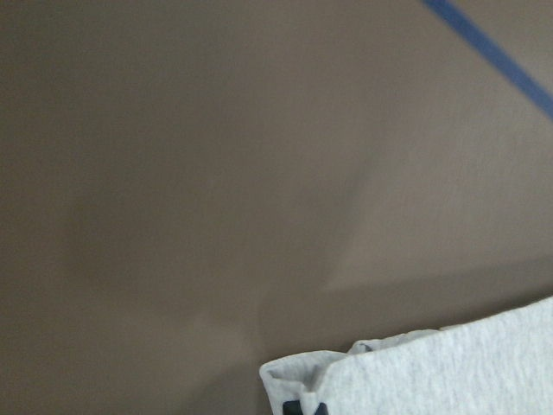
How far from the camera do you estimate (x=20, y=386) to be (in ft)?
0.560

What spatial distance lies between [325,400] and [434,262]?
8.4 centimetres

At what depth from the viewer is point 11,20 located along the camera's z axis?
175 millimetres

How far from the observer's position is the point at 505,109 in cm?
20.6

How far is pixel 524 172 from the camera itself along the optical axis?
0.206 m

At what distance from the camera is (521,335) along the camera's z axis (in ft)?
0.618

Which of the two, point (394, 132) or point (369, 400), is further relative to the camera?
point (394, 132)

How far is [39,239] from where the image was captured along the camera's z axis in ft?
0.571

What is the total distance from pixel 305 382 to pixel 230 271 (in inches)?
2.30

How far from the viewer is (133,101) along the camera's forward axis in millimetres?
181

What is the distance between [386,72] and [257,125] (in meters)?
0.070

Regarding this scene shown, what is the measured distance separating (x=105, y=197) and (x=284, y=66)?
102 millimetres

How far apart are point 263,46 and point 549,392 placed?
216 millimetres

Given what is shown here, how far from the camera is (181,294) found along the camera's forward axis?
0.181 m

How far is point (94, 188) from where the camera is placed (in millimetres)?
178

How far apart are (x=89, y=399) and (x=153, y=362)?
3.1 centimetres

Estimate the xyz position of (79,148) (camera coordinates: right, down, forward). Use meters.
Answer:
(-0.087, -0.027, 0.177)

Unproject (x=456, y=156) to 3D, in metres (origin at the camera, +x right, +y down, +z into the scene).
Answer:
(0.090, -0.027, 0.201)

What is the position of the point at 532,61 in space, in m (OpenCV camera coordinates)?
(0.134, -0.078, 0.210)
